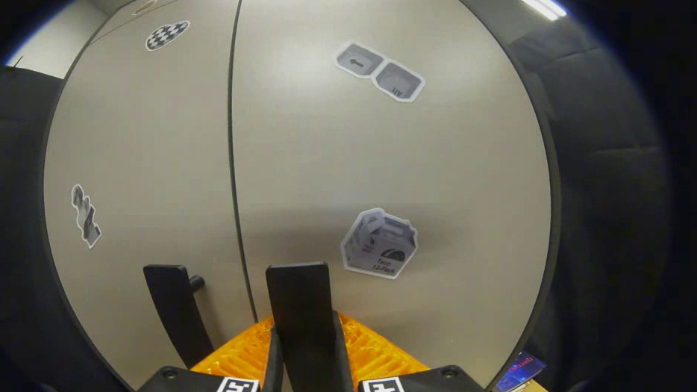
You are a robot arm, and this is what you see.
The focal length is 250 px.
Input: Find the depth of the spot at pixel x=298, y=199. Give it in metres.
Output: About 0.138 metres.
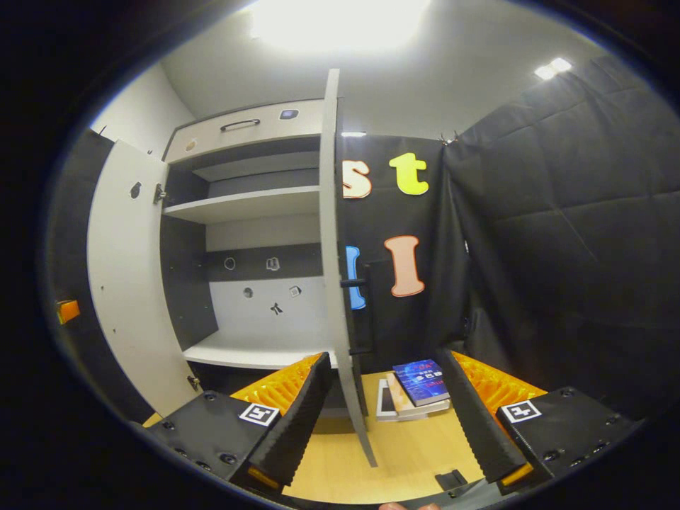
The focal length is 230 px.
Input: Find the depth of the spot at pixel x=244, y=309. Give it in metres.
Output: About 0.719 metres.
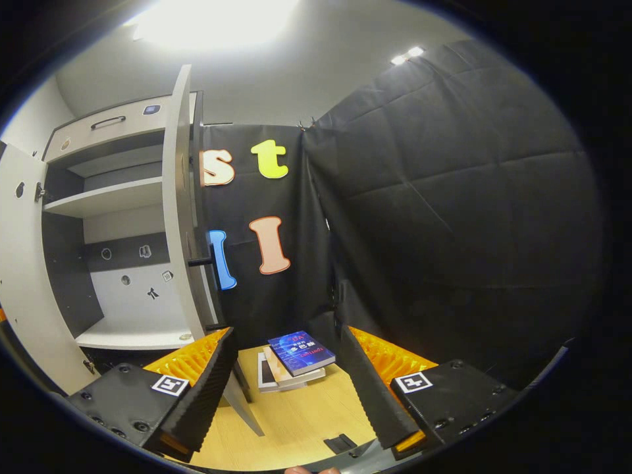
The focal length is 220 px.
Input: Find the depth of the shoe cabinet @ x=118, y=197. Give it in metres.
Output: About 0.341 metres.
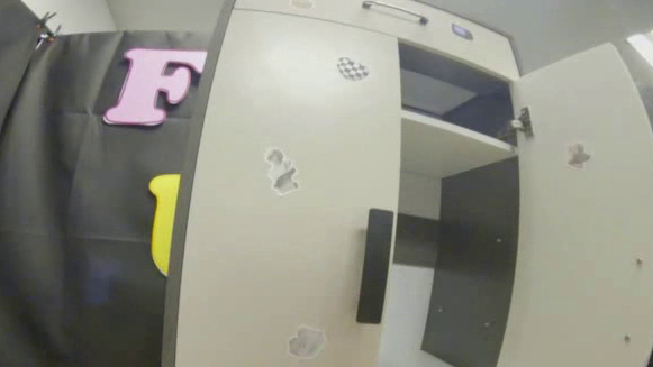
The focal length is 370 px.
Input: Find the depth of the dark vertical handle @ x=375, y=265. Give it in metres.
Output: About 0.419 metres.
